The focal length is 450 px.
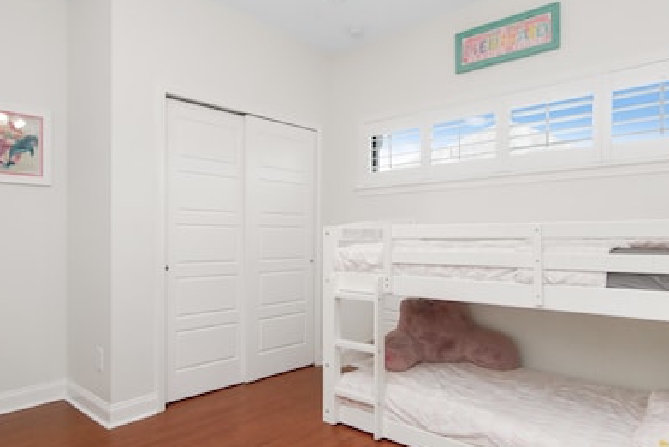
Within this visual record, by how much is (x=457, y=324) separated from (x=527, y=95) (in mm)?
1530

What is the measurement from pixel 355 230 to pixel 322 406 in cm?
111

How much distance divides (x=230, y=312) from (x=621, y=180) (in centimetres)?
259

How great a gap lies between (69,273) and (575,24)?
11.7 ft

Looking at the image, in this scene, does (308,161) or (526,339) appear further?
(308,161)

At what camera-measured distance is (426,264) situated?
7.60 ft

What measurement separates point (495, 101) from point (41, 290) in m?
3.22

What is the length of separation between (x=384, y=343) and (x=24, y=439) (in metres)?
1.98

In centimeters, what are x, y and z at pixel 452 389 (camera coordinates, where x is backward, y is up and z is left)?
(-244, -88, -62)

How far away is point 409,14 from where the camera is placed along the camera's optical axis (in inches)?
129

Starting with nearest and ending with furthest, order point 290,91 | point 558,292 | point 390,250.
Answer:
point 558,292 → point 390,250 → point 290,91

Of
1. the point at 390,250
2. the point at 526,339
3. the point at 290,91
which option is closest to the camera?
the point at 390,250

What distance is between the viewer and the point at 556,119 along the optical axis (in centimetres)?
286

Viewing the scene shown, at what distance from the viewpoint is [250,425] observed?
2561 mm

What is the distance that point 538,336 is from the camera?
2.91m

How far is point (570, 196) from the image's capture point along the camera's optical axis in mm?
2785

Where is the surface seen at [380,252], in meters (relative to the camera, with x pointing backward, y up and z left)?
(-2.51, -0.16, -0.25)

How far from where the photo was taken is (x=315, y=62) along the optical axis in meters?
3.87

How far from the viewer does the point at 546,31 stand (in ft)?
9.35

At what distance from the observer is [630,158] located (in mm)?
2596

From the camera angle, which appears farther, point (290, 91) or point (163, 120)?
point (290, 91)

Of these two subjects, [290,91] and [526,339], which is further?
[290,91]

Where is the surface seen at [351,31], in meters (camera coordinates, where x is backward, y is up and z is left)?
(-3.50, 1.50, -0.12)
